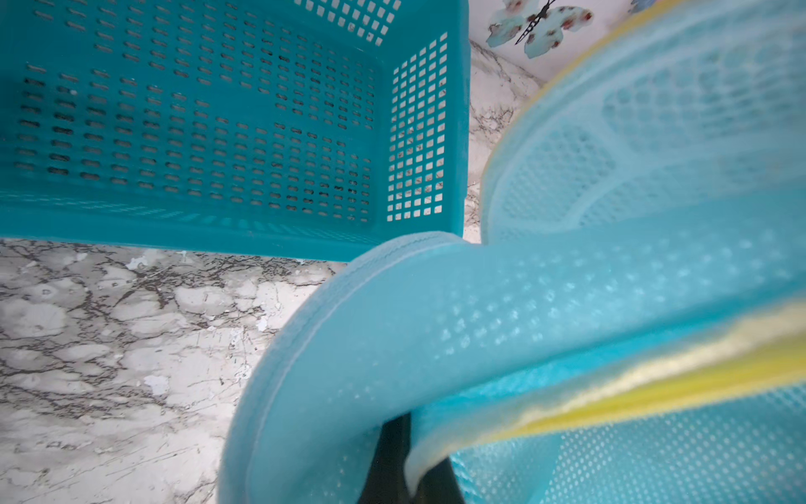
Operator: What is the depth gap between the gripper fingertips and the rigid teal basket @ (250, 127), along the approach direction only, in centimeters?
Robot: 22.1 centimeters.
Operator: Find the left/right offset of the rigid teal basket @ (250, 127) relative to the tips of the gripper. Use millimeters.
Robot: 144 millimeters left.
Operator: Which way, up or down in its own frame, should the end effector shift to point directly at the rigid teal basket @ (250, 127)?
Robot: Up.
